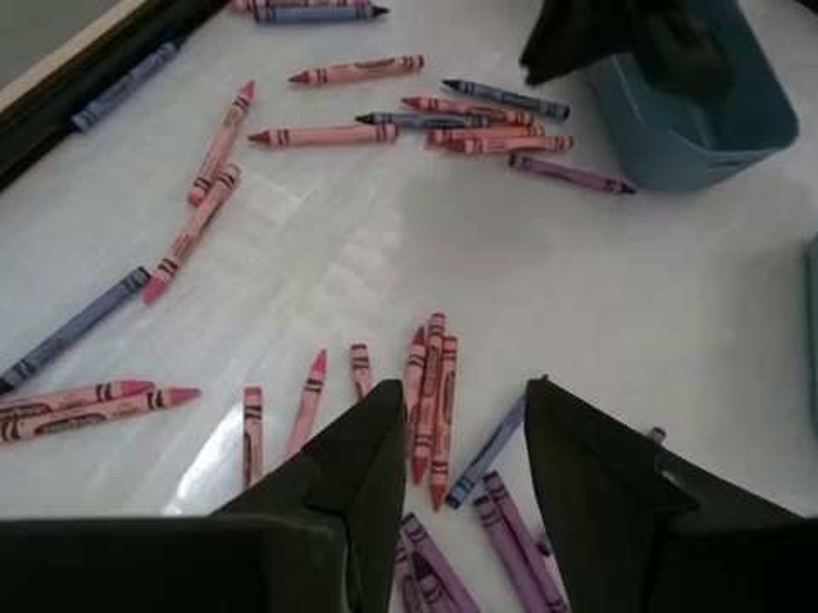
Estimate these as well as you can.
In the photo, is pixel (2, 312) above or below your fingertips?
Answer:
above
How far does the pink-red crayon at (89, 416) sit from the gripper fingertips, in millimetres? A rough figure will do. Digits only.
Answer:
215
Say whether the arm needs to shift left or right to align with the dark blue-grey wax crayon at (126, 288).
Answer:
left
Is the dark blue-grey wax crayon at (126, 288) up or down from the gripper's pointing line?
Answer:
down
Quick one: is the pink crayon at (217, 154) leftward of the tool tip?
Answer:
yes
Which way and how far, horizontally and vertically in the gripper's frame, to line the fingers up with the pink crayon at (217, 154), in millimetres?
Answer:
left by 123 / up by 33
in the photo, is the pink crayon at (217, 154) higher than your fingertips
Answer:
yes
